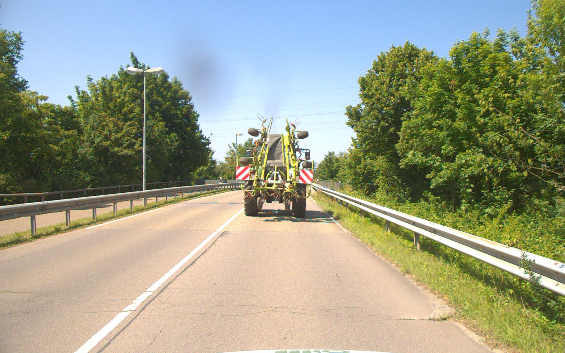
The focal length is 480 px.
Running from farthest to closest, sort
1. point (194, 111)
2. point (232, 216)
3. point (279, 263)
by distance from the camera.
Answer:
point (194, 111)
point (232, 216)
point (279, 263)

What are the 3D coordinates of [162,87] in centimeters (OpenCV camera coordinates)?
(-1251, -823, 4771)

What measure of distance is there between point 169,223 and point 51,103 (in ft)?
62.3

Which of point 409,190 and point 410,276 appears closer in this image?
point 410,276

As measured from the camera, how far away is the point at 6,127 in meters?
22.8

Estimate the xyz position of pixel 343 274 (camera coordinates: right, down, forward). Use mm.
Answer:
(886, 1509, 7457)

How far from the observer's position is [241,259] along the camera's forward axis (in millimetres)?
8743

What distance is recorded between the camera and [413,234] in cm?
1152

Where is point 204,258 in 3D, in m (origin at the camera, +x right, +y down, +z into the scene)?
(-1.52, 1.49, 8.76)

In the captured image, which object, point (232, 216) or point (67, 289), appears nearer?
point (67, 289)

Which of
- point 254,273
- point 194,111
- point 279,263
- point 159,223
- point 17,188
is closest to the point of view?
point 254,273

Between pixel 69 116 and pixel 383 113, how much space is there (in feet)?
65.0

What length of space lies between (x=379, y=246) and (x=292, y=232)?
3.49 metres

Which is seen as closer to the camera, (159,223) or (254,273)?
(254,273)

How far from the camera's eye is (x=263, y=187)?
15691 mm

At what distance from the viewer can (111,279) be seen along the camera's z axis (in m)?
6.96

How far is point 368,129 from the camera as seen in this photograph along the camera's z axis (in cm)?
2619

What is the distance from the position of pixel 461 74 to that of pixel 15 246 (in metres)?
15.7

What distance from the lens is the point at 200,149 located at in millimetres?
49969

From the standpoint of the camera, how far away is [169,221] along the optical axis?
50.3ft

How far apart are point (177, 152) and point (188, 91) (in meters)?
11.4

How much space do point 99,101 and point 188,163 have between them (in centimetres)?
1401

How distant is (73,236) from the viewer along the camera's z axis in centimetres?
1141
